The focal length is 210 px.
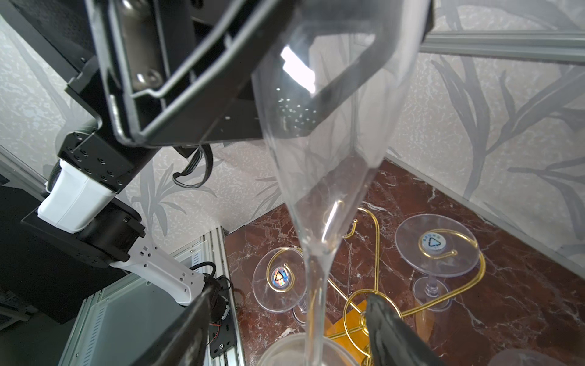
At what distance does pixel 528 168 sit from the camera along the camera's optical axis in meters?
0.449

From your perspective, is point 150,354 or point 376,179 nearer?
point 150,354

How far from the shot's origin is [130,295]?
756mm

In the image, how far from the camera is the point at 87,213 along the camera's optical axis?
260 millimetres

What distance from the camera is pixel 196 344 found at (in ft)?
0.261

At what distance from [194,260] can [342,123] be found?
82.4 centimetres

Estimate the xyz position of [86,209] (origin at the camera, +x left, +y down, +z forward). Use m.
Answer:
(0.244, 0.028, 0.253)

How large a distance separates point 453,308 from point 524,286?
14.8 centimetres

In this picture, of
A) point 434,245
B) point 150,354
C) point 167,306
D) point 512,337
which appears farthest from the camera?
point 167,306

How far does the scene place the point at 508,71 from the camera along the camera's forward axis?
0.409 metres

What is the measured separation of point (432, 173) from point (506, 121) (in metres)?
0.267

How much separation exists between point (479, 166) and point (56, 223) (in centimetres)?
86.7

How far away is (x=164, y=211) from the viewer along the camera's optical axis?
736 mm

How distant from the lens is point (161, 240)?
790mm

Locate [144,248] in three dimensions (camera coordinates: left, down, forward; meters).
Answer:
(0.271, 0.116, 0.397)

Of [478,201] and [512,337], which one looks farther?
[478,201]

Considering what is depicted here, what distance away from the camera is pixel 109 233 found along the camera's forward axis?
0.337 metres
